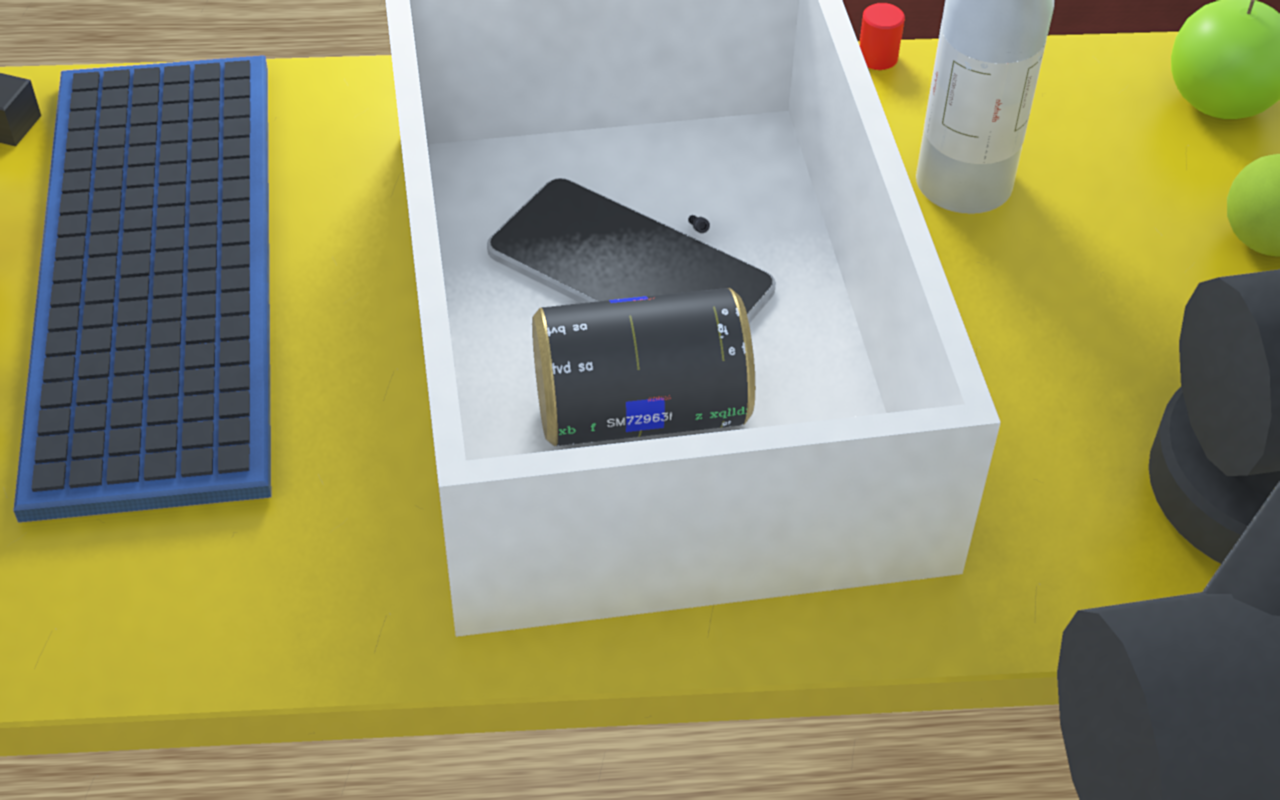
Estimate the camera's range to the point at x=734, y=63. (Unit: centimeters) About 113.5 centimetres.
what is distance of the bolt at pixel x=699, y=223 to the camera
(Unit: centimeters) About 107.8 centimetres.
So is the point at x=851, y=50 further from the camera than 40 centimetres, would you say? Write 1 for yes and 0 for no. 1
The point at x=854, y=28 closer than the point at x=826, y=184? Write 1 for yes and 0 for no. 0
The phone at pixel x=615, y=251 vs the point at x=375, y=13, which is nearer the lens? The phone at pixel x=615, y=251.
